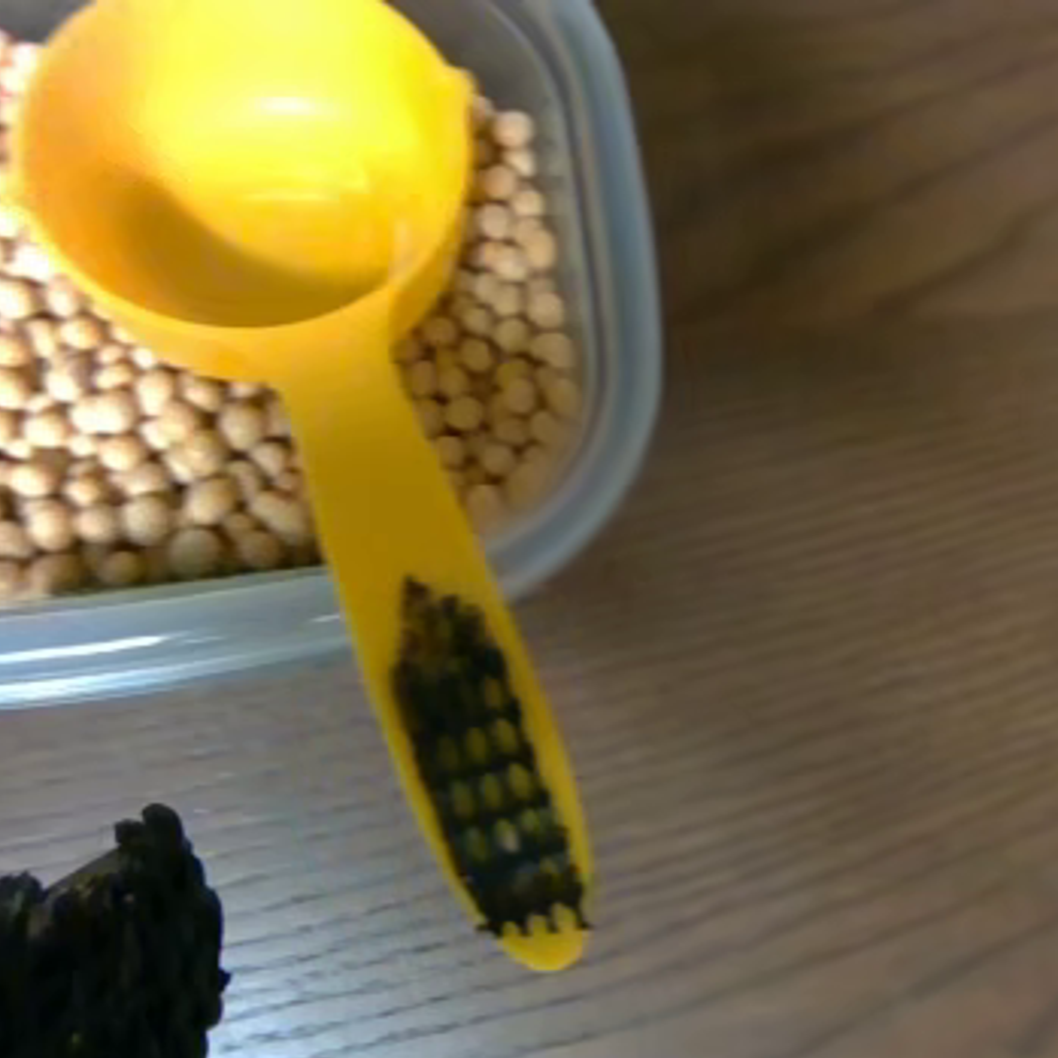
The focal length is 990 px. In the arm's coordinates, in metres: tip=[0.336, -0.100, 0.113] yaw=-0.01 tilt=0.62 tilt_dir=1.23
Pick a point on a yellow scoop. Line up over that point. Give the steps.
Yellow scoop: at (237, 183)
Going straight down, the gripper lands at: (602, 840)
Offset right in the picture: about -0.059 m
Offset up in the picture: about 0.102 m
Picture right, in the arm's axes = (cos(yaw), sin(yaw)) = (cos(-0.01), sin(-0.01)) = (1.000, -0.010)
Picture up, in the arm's axes = (-sin(yaw), cos(yaw)) = (0.010, 1.000)
Move = offset right * picture right + offset up * picture up = -0.059 * (1.000, -0.010) + 0.102 * (0.010, 1.000) = (-0.058, 0.103) m
Target = tip + move = (0.336, -0.100) + (-0.058, 0.103) = (0.278, 0.003) m
Distance to move = sqrt((-0.058)^2 + 0.103^2) = 0.118 m
Lined up already (within 0.02 m)? 0.118 >= 0.02, so no
